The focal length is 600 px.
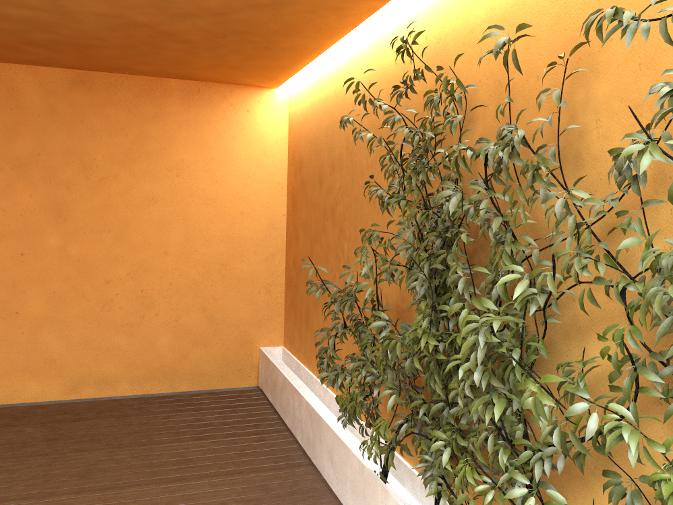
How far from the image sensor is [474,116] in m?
2.75

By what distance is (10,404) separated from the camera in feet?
17.5

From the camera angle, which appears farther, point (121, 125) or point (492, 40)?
point (121, 125)

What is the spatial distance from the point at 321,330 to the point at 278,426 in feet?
6.32

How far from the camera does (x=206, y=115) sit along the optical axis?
18.8 feet

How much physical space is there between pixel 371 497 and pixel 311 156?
2957 mm

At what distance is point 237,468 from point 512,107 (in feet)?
9.97

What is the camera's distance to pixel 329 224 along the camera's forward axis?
4757 millimetres

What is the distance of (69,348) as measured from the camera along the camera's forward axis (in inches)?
216

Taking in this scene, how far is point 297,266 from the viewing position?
5670 millimetres

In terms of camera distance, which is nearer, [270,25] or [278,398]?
[270,25]

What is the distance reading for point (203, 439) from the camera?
464 cm

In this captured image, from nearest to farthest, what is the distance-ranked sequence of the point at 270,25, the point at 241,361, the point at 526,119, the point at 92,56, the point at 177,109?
the point at 526,119
the point at 270,25
the point at 92,56
the point at 177,109
the point at 241,361

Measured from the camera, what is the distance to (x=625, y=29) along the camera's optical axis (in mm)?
1420

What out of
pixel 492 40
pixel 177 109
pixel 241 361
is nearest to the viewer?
pixel 492 40

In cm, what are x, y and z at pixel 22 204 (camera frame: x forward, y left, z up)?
(527, 277, 42)

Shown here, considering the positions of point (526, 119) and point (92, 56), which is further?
point (92, 56)

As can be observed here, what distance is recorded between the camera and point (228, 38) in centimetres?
418

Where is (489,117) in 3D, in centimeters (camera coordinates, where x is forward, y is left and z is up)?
(264, -67, 60)

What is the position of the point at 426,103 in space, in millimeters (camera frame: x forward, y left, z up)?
(2697, -406, 673)

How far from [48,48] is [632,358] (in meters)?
4.64

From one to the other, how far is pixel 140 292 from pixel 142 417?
3.89 feet

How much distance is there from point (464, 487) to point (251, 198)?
4195 millimetres
